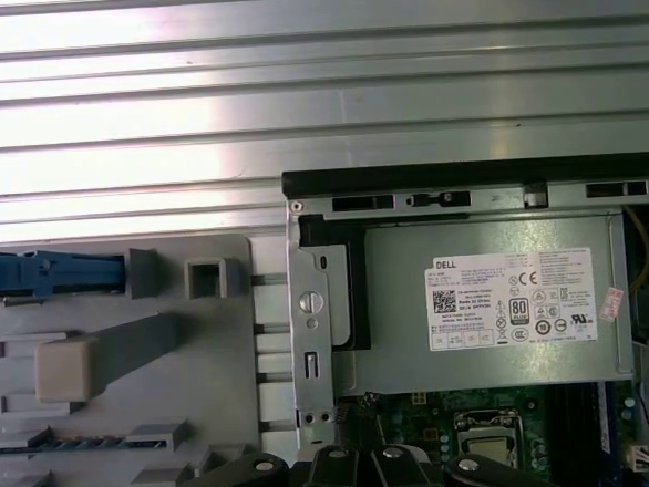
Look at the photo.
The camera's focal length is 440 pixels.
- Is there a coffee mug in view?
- No, there is no coffee mug in view.
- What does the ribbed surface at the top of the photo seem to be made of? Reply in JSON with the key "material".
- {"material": "metal"}
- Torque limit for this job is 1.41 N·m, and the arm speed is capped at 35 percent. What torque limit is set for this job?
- 1.41 N·m
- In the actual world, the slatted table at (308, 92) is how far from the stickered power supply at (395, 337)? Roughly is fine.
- 240 mm.
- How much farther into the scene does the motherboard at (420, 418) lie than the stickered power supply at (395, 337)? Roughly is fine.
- 133 mm.
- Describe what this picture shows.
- An opened desktop computer sits on a ribbed metal surface beside a grey fixture holding tools and parts, with a dark gripper at the bottom edge.
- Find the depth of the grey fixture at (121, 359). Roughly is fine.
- 254 mm.
